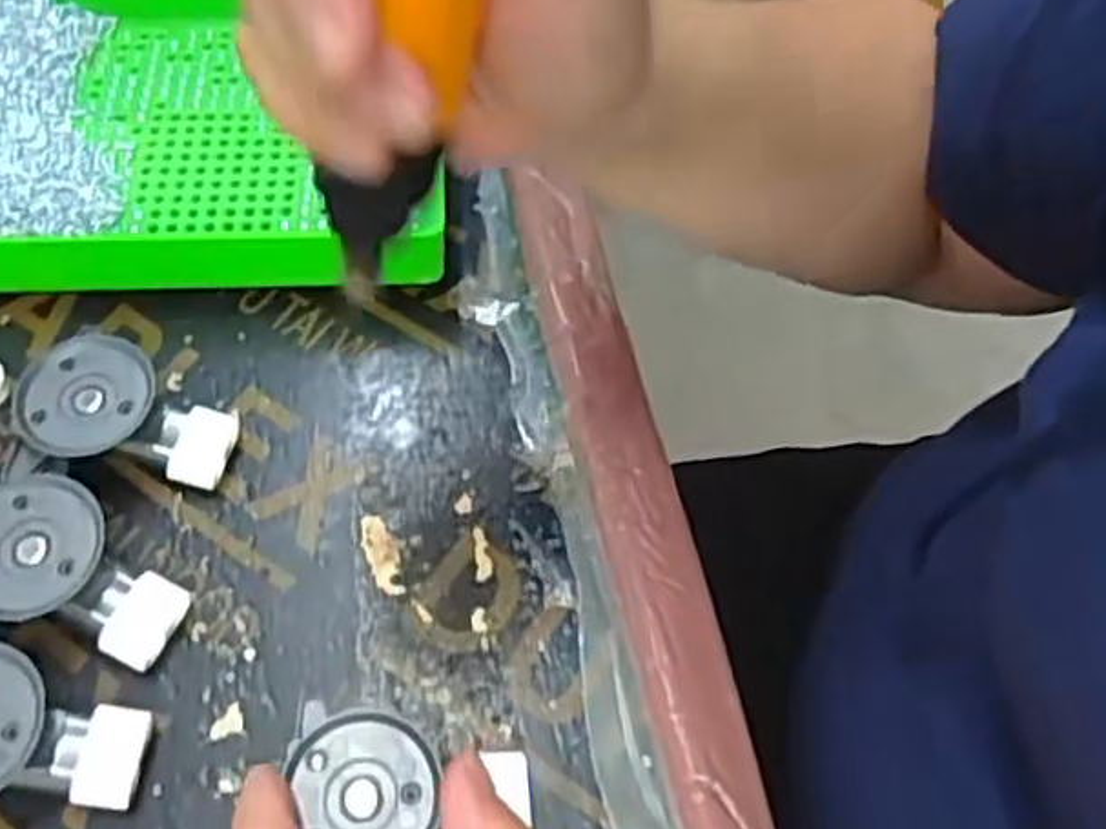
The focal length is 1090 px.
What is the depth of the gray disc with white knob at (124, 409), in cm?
36.2
